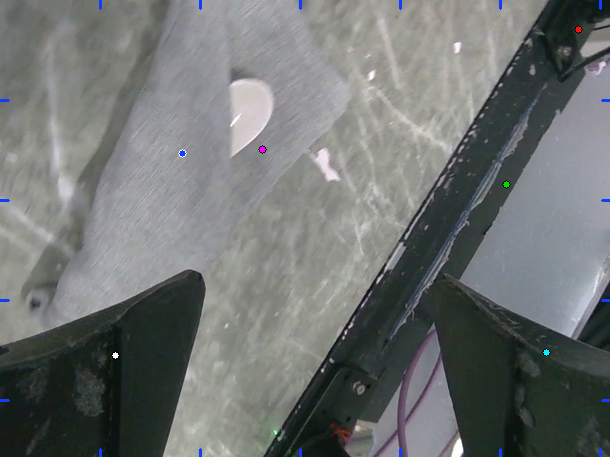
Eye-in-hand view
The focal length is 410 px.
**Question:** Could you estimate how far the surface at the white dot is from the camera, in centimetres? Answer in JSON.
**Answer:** {"estimate_cm": 9.2}

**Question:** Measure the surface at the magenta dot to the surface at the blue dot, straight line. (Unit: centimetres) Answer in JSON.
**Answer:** {"estimate_cm": 5.9}

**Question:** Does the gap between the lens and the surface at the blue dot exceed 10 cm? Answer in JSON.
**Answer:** {"estimate": true}

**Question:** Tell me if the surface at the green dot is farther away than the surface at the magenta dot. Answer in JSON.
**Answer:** {"estimate": true}

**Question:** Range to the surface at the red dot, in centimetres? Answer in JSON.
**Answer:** {"estimate_cm": 44.9}

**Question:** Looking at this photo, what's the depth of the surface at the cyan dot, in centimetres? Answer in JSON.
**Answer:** {"estimate_cm": 7.4}

